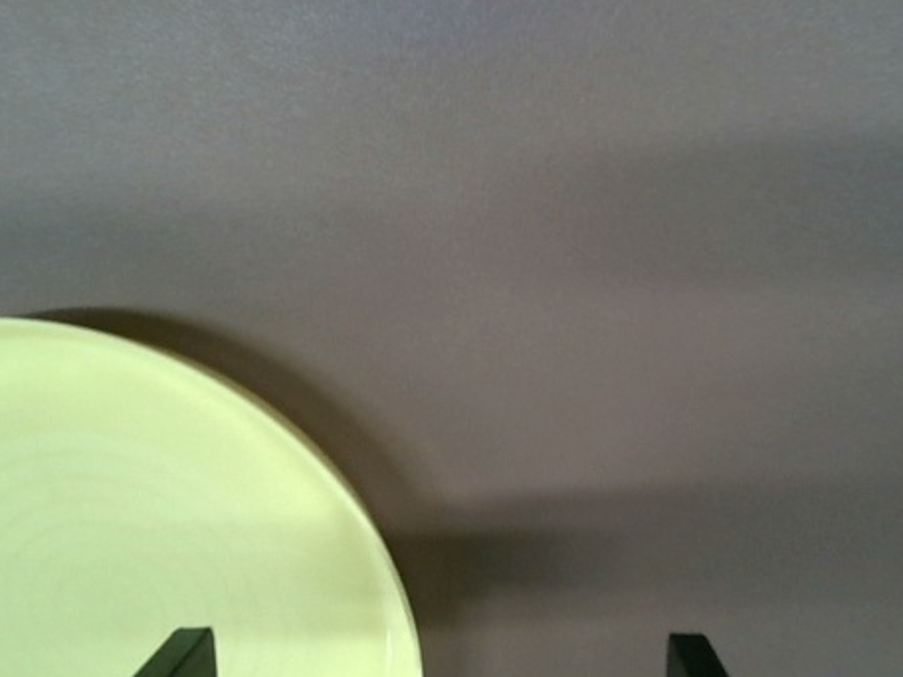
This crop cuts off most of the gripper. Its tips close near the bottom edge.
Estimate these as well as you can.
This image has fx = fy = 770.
> Identify whether the yellow plate at pixel column 74, row 497 is left or right of the gripper in the image.
Left
> How far past the fingertips, in the pointing direction, is the yellow plate at pixel column 74, row 497?
About 4.3 centimetres
> Along the gripper's own up/down axis, how far is the yellow plate at pixel column 74, row 497 from the gripper's pointing line?
Up: 2.2 centimetres
